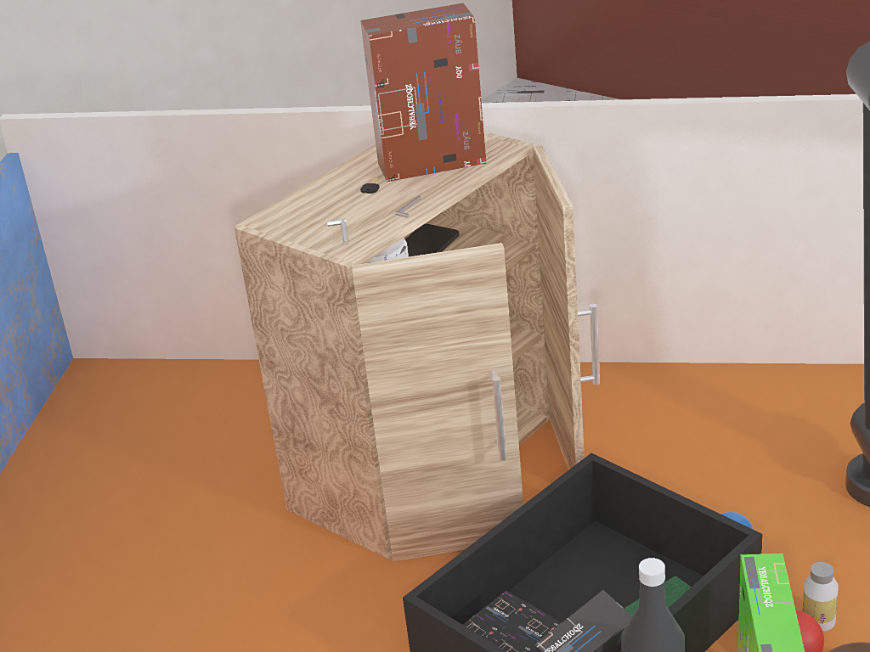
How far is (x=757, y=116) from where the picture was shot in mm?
2308

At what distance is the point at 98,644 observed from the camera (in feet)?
6.915

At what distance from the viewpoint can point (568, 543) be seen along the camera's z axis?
2.195 metres

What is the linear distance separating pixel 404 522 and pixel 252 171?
70.2 cm

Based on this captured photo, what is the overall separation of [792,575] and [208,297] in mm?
1153

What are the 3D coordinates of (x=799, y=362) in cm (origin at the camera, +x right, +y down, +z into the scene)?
(63.3, 6.4, 254.2)

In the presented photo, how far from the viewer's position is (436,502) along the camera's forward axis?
215.0 cm

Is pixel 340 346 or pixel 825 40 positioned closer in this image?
pixel 340 346

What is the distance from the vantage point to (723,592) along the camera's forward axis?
1971 millimetres

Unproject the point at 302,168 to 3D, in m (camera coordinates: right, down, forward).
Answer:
(-0.224, -0.267, 2.479)

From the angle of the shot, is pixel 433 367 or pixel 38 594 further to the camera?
pixel 38 594

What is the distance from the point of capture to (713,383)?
251.6 centimetres

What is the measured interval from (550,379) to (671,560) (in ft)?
1.255

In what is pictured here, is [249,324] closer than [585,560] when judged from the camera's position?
No

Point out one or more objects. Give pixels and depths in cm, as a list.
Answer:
- box [425,91]: 207.9 cm
- key [370,187]: 212.2 cm

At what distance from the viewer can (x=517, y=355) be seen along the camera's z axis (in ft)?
7.656

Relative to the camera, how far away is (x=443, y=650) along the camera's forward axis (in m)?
1.943

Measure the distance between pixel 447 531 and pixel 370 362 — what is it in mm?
330
